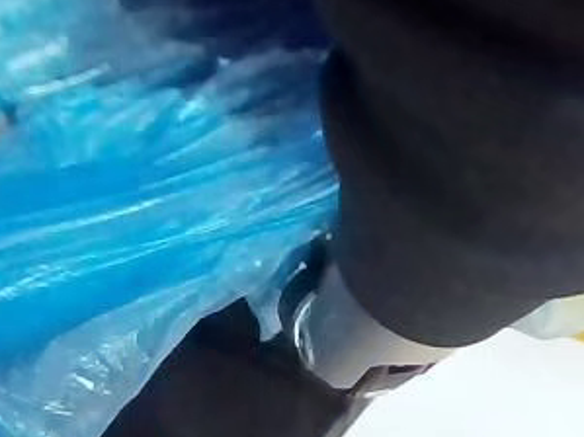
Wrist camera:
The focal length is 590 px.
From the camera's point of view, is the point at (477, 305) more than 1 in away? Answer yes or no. yes
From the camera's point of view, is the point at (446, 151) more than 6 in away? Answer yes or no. no
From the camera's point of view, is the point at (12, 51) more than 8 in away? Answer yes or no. no
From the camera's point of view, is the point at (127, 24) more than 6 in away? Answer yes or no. no
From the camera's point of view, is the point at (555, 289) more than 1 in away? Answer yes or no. yes
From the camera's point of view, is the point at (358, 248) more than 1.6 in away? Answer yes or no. yes
